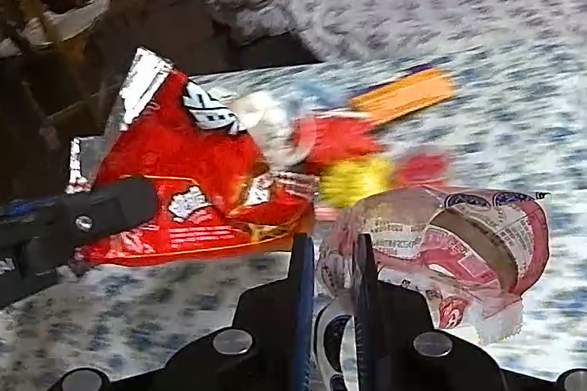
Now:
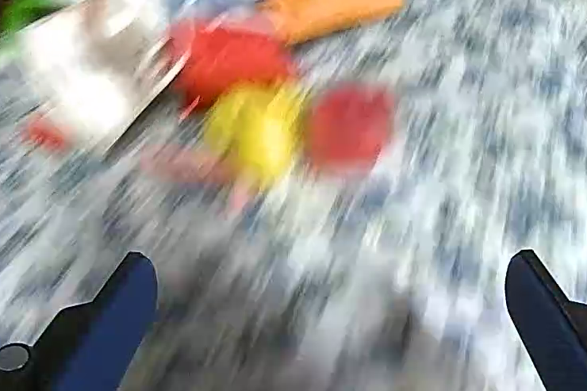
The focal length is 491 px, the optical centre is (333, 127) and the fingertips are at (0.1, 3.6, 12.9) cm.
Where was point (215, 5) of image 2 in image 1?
[326, 103]
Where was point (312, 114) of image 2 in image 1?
[395, 173]
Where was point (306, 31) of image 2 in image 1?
[387, 116]
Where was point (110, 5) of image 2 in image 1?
[241, 109]
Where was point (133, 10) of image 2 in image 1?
[259, 113]
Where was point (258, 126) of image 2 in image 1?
[360, 182]
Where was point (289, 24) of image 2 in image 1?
[374, 113]
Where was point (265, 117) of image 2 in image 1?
[365, 176]
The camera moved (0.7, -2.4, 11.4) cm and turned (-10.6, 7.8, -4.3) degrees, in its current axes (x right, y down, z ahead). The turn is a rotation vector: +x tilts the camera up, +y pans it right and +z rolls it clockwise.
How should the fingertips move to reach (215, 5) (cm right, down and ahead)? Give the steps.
Same point in image 1: (326, 103)
Lens distortion: too large to triangulate
Estimated depth ≈ 23.1 cm
Right of the camera ≈ -5.8 cm
Down from the camera ≈ -6.0 cm
Offset = (right, down, depth) - fingertips = (-5.8, -6.0, 23.1) - (0.1, 3.6, 12.9) = (-5.9, -9.6, 10.2) cm
Is that point where the fingertips would close? no
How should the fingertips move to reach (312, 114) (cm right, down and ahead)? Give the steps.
Same point in image 1: (395, 173)
Lens distortion: small
Without the rotation = (395, 173) rotated by (10.6, -7.8, 4.3) degrees = (328, 84)
Disparity in y = 84 - 114 = -30 px
Pixels from centre = 84 - 127 = -43 px
Depth = (focal length · move down - pixels from centre · move ahead) / disparity = (491 · (-2.4) - (-43) · 11.4) / (-30) = (-1178.4 - (-490.2)) / (-30) = -688.2 / (-30) = 22.9 cm
Right of the camera = (x - centre x) · depth / focal length = (312 - 333) · 22.9 / 491 = -1.0 cm
Down from the camera = (y - centre y) · depth / focal length = (114 - 127) · 22.9 / 491 = -0.6 cm
Offset = (right, down, depth) - fingertips = (-1.0, -0.6, 22.9) - (0.1, 3.6, 12.9) = (-1.1, -4.2, 10.0) cm
Is that point where the fingertips would close? no
